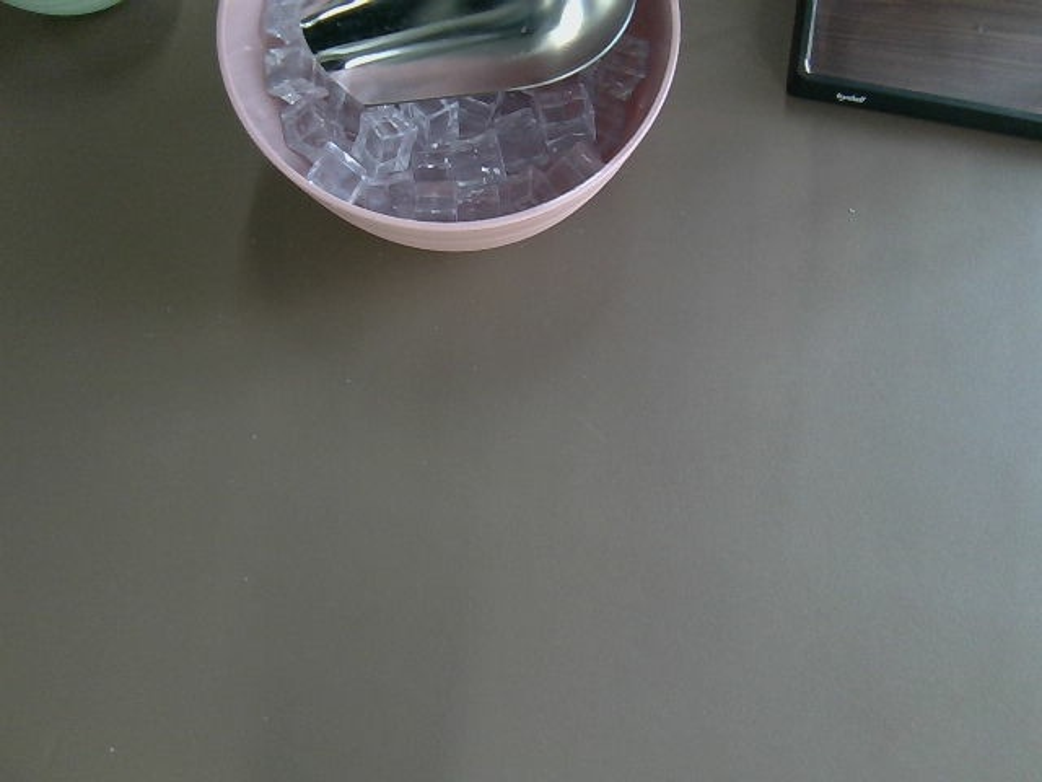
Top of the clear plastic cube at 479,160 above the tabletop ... 6.2 cm
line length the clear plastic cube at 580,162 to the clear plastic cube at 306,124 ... 12.4 cm
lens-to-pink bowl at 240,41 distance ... 32.6 cm
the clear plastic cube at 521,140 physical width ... 2.0 cm
